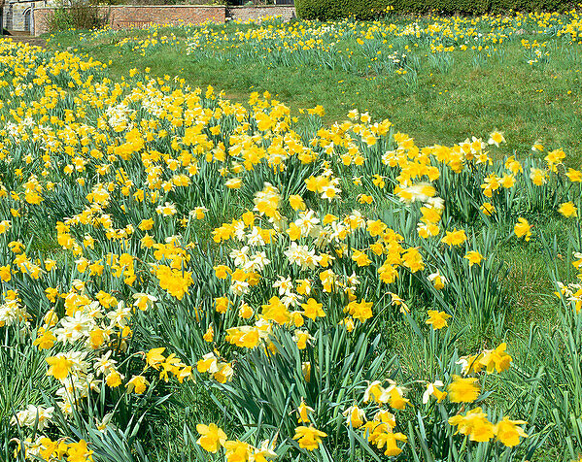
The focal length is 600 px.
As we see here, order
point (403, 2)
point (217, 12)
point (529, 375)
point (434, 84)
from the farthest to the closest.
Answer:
point (217, 12) > point (403, 2) > point (434, 84) > point (529, 375)

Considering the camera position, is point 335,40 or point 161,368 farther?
point 335,40

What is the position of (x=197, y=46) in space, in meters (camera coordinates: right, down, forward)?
(-1.73, -3.45, 10.88)

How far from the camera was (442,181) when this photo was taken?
142 inches

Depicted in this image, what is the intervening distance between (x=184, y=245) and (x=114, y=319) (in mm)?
784

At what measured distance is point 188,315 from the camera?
2.40 meters

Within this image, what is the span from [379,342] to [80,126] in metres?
3.54

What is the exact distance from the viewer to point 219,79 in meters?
8.75

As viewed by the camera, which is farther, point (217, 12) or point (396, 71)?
point (217, 12)

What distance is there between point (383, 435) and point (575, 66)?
23.4ft

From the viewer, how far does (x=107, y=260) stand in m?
2.80

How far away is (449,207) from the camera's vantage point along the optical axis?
3.61 metres

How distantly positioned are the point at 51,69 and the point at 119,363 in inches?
263

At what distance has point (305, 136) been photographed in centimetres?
479

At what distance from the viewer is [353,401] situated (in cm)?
205

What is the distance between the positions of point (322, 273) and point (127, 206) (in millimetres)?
1551

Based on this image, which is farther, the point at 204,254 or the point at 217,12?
the point at 217,12

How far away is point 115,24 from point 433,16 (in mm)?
11614

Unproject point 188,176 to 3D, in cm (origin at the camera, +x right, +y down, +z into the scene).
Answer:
(-68, -36, 392)

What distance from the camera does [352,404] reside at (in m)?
1.95

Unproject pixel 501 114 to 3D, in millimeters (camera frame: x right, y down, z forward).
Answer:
(2122, -1217, 6465)

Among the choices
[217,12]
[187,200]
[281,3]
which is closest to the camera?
[187,200]

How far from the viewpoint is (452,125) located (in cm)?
628
